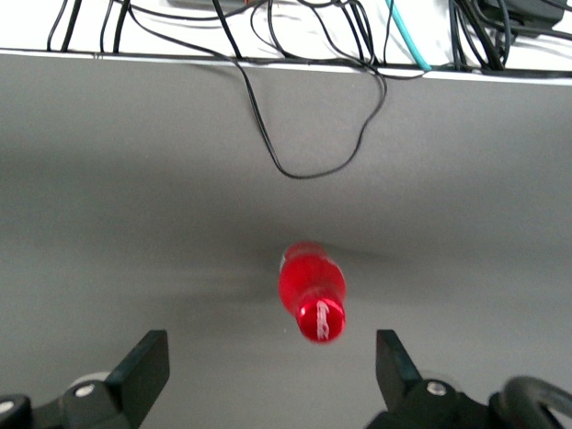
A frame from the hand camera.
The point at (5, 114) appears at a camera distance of 36.4 cm.
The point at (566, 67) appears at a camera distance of 37.9 cm.
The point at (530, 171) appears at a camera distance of 37.8 cm.
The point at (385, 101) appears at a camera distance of 37.2 cm.
